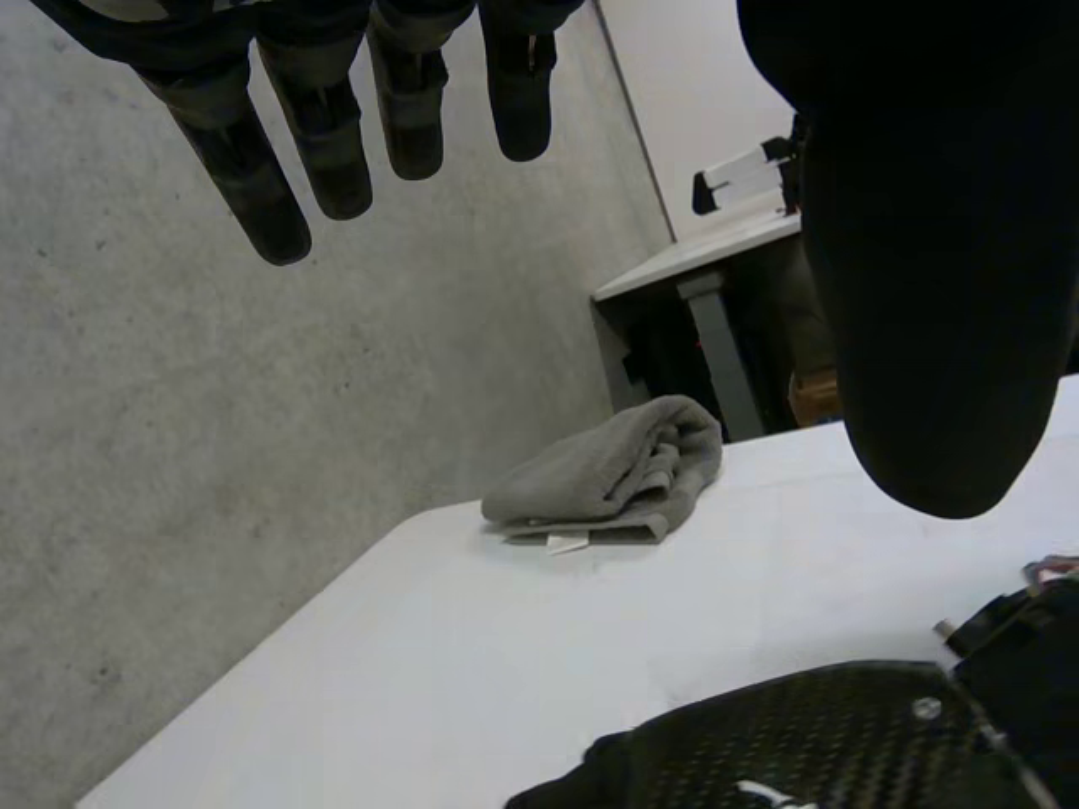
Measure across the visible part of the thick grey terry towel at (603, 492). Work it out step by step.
Actual span ~ 23.8 cm
Endpoints: (512, 535), (720, 439)
Span in pixels = sqrt((720 - 512)**2 + (535 - 439)**2) = 229 px
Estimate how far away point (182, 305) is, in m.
0.730
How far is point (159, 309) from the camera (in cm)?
70.5
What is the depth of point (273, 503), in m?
0.777
